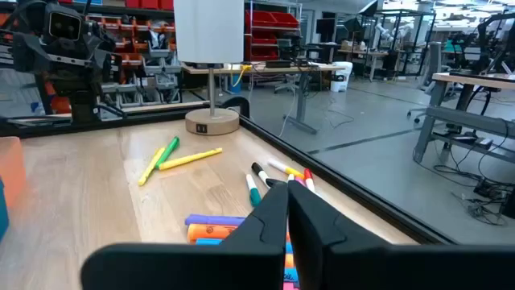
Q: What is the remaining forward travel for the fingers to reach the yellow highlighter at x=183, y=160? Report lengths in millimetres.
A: 349
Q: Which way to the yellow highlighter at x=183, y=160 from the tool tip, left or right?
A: left
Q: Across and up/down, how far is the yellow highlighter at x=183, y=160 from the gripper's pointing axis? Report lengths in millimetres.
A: 154 to the left / 141 down
